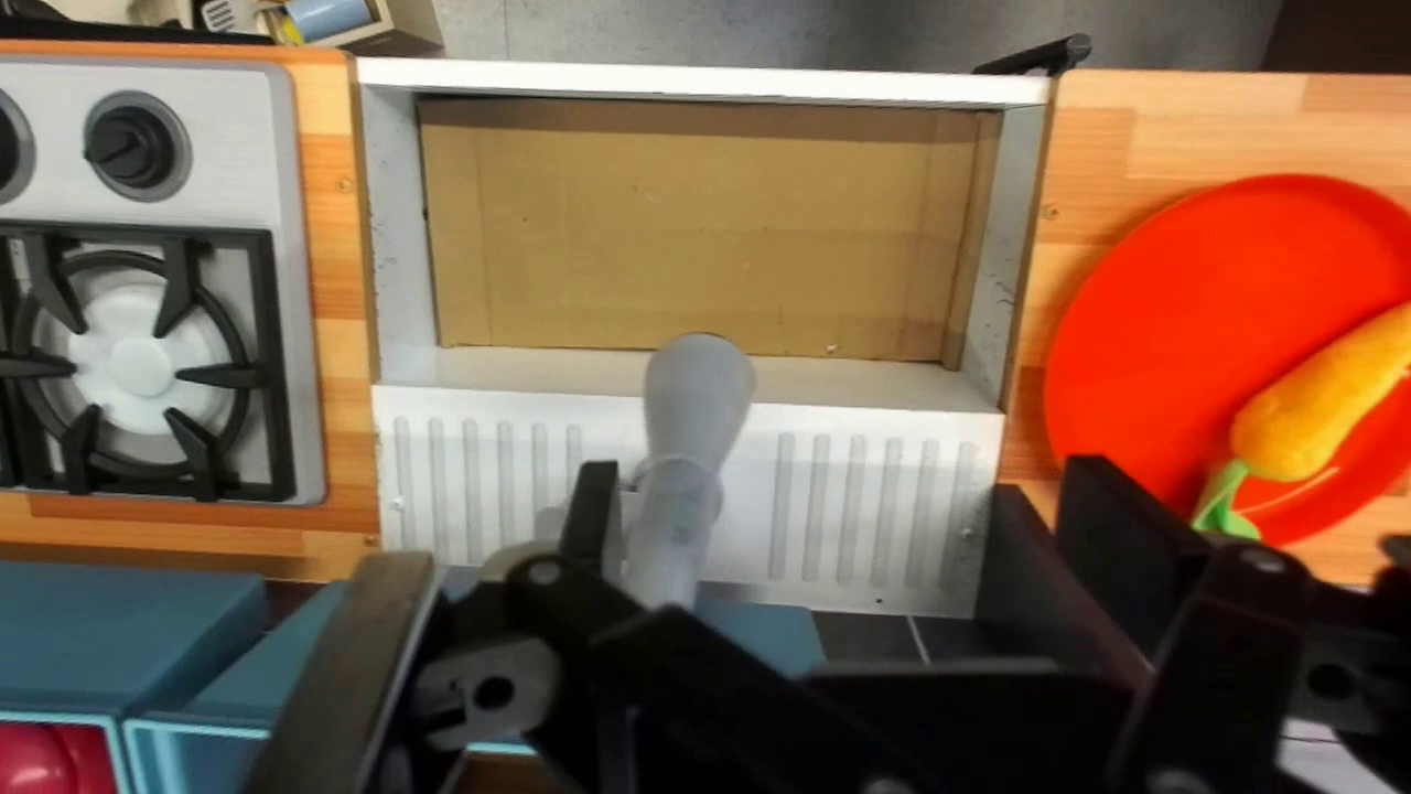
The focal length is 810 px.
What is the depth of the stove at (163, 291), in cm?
39.2
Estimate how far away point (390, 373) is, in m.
0.44
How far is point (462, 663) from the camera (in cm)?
10.9
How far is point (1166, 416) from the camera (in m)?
0.40
